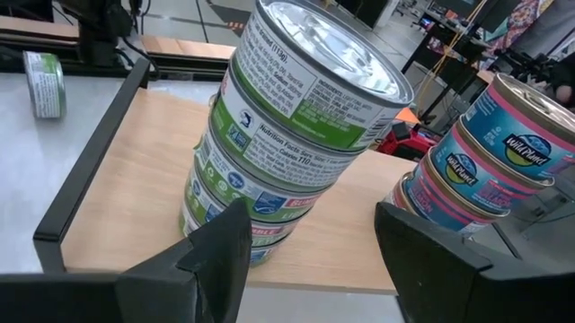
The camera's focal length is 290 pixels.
how far till the fingertips are even with the silver-grey lid at (336, 48)
Report lengths in cm. Reply in plain English.
Answer:
Ignoring sideways offset, the silver-grey lid at (336, 48) is ahead of the fingertips along the tool axis by 4.1 centimetres.
How far above or below the gripper's pointing line is the silver-grey lid at (336, 48) in the wrist camera image, in cm? Reply in plain English.
Answer:
The TCP, moving up or down in the tool frame to center on the silver-grey lid at (336, 48), needs to go 5.8 centimetres up.
How much left-right adjustment before the fingers are lined up with the blue-and-pink salmon tin at (482, 178), in cm? Reply in plain English.
Answer:
Taken left-right from the claw, the blue-and-pink salmon tin at (482, 178) is located 13.8 centimetres right.
How much farther forward along the tool axis is the blue-and-pink salmon tin at (482, 178) than the fingertips, in cm? Reply in plain English.
Answer:
The remaining forward travel before the fingers are even with the blue-and-pink salmon tin at (482, 178) is 11.0 centimetres.
Is the gripper lined up with the green-labelled tin at (278, 205) to within 4 centimetres? Yes or no?
Answer:
yes
